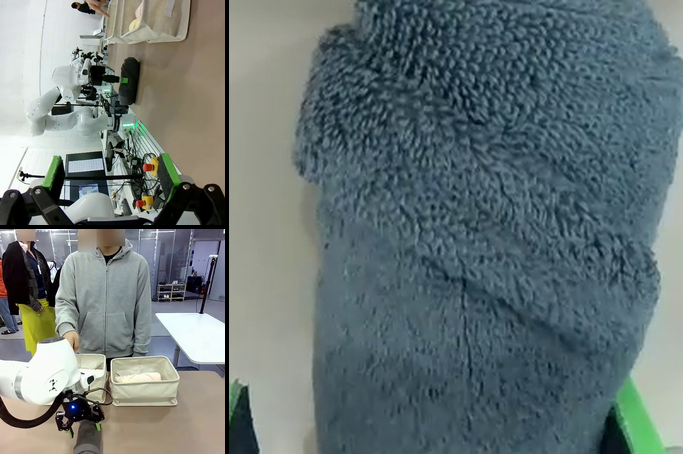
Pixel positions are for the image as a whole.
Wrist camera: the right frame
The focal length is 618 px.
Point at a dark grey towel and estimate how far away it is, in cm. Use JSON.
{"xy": [490, 316], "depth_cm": 10.9}
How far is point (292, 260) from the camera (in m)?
0.17
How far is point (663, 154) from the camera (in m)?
0.11
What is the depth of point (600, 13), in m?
0.10
